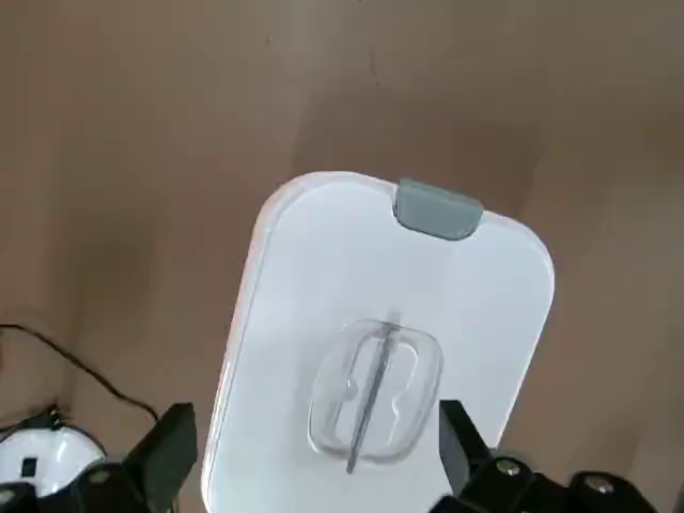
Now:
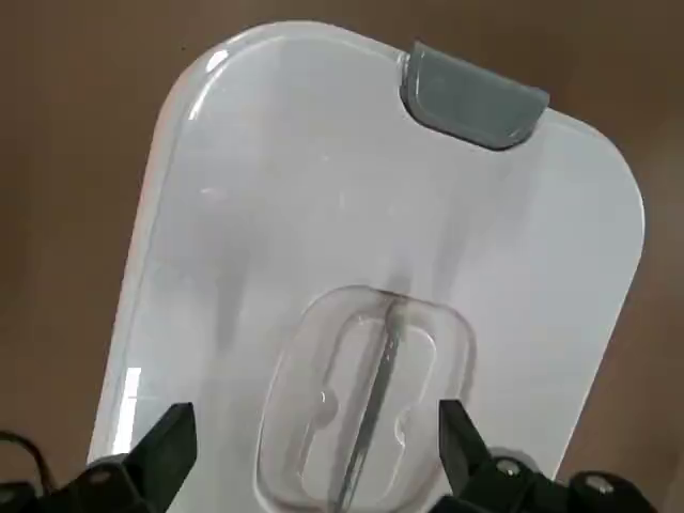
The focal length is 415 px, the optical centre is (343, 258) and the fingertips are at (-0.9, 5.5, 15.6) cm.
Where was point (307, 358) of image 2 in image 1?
[339, 361]
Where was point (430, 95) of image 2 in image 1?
[411, 212]
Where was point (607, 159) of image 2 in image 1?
[524, 243]
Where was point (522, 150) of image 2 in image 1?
[469, 240]
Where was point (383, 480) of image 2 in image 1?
[384, 436]
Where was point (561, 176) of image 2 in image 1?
[495, 254]
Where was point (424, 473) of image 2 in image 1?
[412, 434]
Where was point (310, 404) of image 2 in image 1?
[341, 388]
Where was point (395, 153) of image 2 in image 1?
[391, 244]
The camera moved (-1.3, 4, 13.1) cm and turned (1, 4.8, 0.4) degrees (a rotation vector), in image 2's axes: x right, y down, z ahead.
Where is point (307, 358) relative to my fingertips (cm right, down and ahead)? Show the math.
Match in image 1: (339, 361)
Lens distortion: small
Without the rotation = (339, 361) rotated by (-1, -4.8, -0.4) degrees = (305, 369)
Disparity in y = 369 - 358 = 11 px
Pixels from centre = 369 - 258 = 111 px
Depth = (focal length * move down - pixels from centre * move ahead) / disparity = (415 * 4 - 111 * 13.1) / 11 = (1660 - 1454.1) / 11 = 205.9 / 11 = 18.7 cm
Right of the camera = (x - centre x) * depth / focal length = (307 - 343) * 18.7 / 415 = -1.6 cm
Down from the camera = (y - centre y) * depth / focal length = (358 - 258) * 18.7 / 415 = 4.5 cm
From the fingertips = (right, down, depth) - fingertips = (-1.6, 4.5, 18.7) - (-0.9, 5.5, 15.6) = (-0.7, -1.0, 3.1) cm
Would the fingertips close on that exact spot? no
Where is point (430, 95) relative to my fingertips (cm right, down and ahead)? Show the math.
Match in image 1: (411, 212)
Lens distortion: small
Without the rotation = (411, 212) rotated by (-1, -4.8, -0.4) degrees = (375, 219)
Disparity in y = 219 - 95 = 124 px
Pixels from centre = 219 - 258 = -39 px
Depth = (focal length * move down - pixels from centre * move ahead) / disparity = (415 * 4 - (-39) * 13.1) / 124 = (1660 - (-510.9)) / 124 = 2170.9 / 124 = 17.5 cm
Right of the camera = (x - centre x) * depth / focal length = (430 - 343) * 17.5 / 415 = 3.7 cm
Down from the camera = (y - centre y) * depth / focal length = (95 - 258) * 17.5 / 415 = -6.9 cm
From the fingertips = (right, down, depth) - fingertips = (3.7, -6.9, 17.5) - (-0.9, 5.5, 15.6) = (4.6, -12.4, 1.9) cm
Would the fingertips close on that exact spot? no
